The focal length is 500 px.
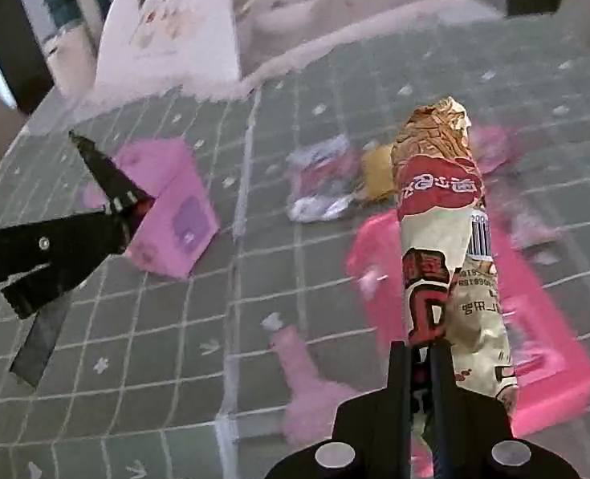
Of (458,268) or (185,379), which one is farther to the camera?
(185,379)

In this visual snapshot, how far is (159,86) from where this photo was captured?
737 mm

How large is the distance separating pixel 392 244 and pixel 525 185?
0.145 metres

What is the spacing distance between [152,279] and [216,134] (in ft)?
0.725

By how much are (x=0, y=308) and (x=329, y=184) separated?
375 millimetres

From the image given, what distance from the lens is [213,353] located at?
1.132ft

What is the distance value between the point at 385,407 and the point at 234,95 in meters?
0.597

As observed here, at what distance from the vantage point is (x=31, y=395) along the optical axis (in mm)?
365

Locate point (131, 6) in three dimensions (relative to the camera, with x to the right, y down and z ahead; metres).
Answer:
(-0.300, -0.388, 0.755)

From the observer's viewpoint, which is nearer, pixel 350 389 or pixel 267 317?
pixel 350 389

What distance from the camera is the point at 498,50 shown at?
565 millimetres

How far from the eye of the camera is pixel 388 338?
11.78 inches

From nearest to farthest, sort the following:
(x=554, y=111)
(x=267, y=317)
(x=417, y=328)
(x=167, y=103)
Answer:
(x=417, y=328), (x=267, y=317), (x=554, y=111), (x=167, y=103)

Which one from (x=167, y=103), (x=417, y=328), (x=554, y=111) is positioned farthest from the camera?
(x=167, y=103)

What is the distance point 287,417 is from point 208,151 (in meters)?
0.345

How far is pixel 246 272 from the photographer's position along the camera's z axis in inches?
15.48

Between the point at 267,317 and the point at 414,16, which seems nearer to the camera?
the point at 267,317

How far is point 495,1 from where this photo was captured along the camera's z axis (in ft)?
6.361

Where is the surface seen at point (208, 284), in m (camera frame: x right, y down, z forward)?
(-0.070, 0.035, 0.396)

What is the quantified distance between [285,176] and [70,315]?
0.243m

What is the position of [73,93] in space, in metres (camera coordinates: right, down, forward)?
(-0.426, -0.261, 0.836)

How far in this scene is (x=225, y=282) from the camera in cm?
39.1

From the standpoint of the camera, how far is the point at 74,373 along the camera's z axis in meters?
0.369
